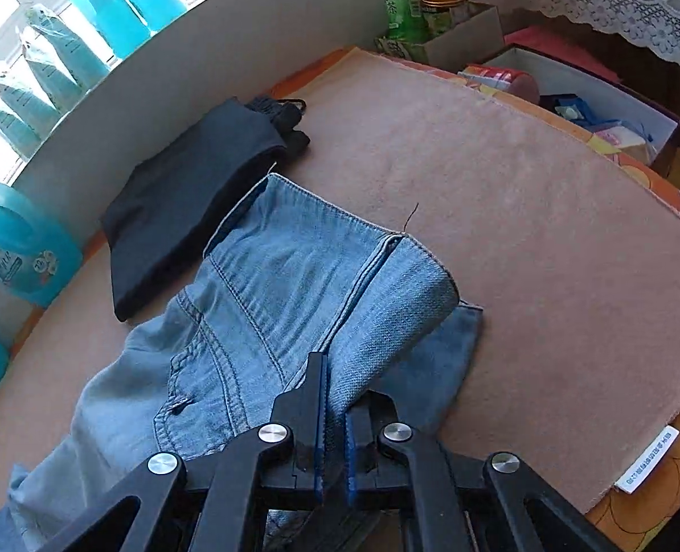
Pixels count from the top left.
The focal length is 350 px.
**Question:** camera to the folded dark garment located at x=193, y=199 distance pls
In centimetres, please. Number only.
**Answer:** 31.1

